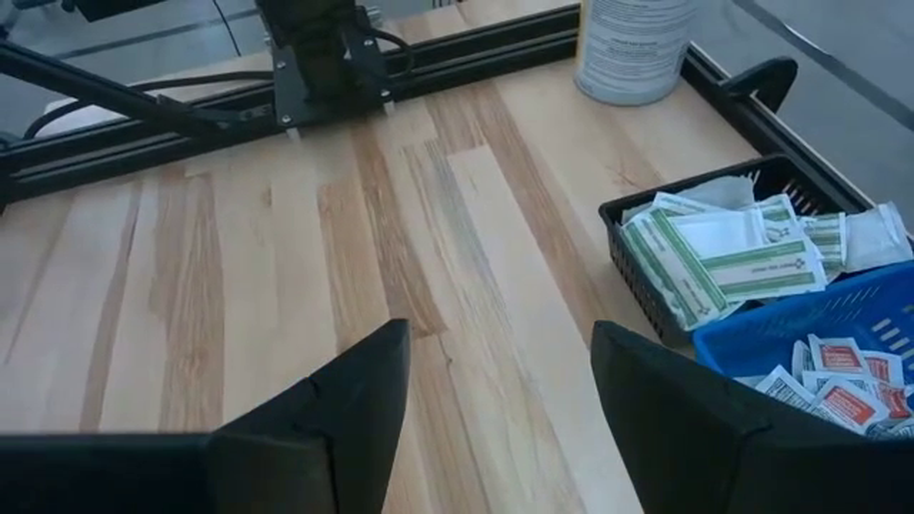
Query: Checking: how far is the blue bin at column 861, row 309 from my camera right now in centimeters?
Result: approx. 29.9cm
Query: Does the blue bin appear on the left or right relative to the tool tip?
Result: right
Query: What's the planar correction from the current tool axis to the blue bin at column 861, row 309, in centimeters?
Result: right 25.3cm, down 8.0cm
